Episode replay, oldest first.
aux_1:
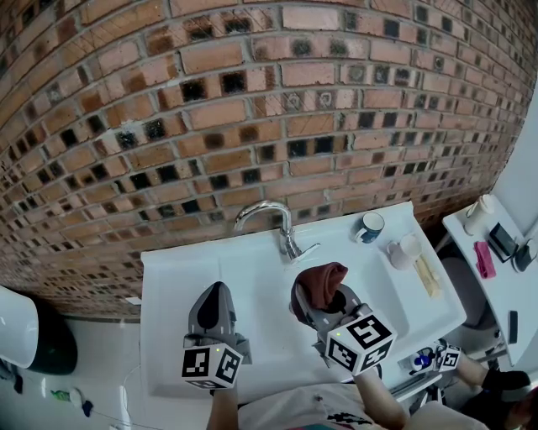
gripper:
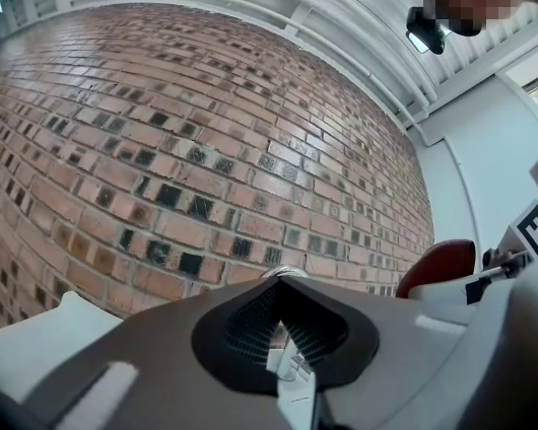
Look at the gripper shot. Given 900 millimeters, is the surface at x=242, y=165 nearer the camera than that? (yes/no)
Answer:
yes
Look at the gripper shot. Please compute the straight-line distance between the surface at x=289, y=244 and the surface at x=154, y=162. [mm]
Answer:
around 393 millimeters
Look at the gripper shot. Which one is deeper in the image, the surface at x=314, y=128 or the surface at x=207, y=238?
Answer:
the surface at x=314, y=128
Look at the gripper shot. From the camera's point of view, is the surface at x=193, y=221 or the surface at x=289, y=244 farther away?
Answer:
the surface at x=289, y=244
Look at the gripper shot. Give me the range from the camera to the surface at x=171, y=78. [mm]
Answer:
around 347 millimeters
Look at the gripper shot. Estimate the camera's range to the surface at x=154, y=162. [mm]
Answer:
around 304 millimeters
